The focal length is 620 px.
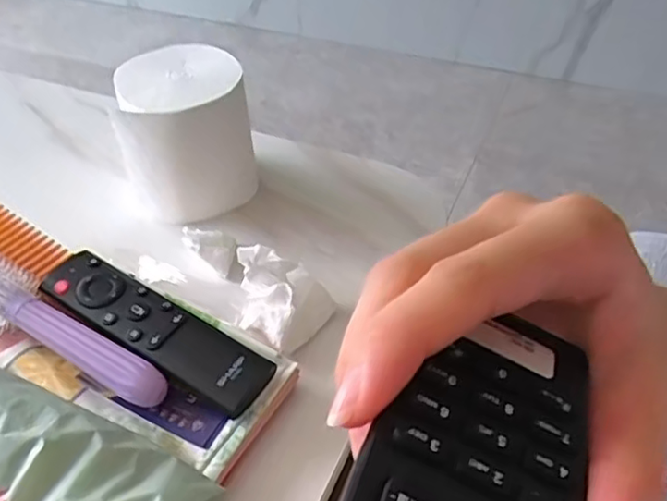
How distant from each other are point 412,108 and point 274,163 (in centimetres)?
91.9

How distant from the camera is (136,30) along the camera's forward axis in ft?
5.401

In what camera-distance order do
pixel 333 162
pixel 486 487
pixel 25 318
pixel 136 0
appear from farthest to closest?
pixel 136 0 → pixel 333 162 → pixel 25 318 → pixel 486 487

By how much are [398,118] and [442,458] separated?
1.272 m

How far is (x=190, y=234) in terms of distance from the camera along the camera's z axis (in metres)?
0.443

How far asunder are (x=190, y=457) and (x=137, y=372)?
0.177ft

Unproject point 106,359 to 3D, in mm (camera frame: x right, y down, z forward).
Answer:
(-126, 60, 345)

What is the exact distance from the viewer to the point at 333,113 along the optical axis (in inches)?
54.06

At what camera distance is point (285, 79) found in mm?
1407

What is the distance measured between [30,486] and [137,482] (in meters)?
0.043

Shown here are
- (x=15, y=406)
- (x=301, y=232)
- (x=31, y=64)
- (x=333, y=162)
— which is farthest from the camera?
(x=31, y=64)

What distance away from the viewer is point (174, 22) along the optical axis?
1658mm

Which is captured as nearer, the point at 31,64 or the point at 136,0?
the point at 31,64

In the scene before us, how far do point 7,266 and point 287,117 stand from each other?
3.420 feet

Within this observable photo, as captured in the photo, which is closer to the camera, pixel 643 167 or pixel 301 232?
pixel 301 232

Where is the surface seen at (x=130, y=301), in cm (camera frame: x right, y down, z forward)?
(-12.2, 3.1, 37.3)

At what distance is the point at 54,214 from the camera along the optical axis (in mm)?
2107

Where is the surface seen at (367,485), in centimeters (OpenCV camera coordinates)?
(0.6, 4.2, 11.2)

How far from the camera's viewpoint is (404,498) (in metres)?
0.107

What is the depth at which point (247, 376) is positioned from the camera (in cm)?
34.3

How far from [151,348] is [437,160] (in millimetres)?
939

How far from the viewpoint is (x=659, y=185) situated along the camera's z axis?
3.811 ft

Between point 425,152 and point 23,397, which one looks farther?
point 425,152
